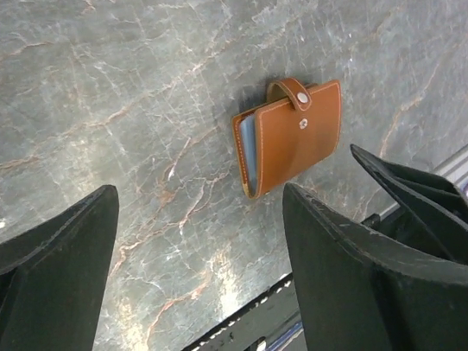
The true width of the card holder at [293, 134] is 0.076 m.
